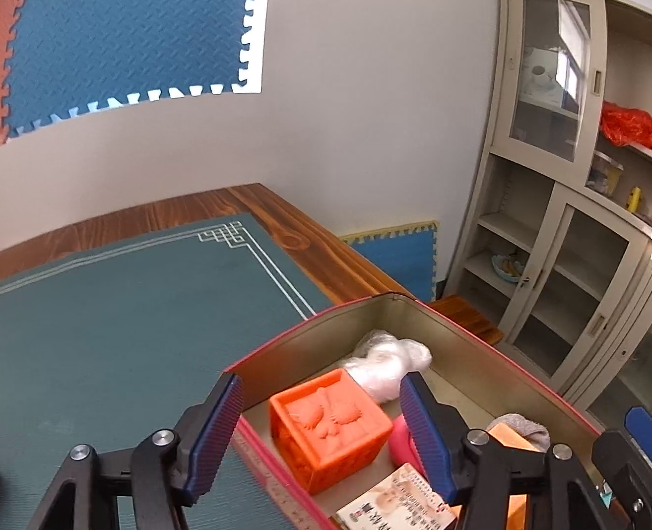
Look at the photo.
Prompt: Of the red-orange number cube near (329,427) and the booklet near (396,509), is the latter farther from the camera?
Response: No.

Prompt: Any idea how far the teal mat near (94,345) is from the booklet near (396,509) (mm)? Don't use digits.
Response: Two hundred ninety-nine millimetres.

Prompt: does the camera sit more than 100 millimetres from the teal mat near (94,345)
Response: Yes.

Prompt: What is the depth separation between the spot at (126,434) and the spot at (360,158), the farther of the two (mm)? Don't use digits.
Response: Six hundred sixty-six millimetres.

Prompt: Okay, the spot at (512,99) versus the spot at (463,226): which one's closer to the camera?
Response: The spot at (512,99).

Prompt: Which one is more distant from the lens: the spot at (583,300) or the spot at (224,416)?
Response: The spot at (583,300).

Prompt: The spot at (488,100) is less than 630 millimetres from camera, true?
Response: No.

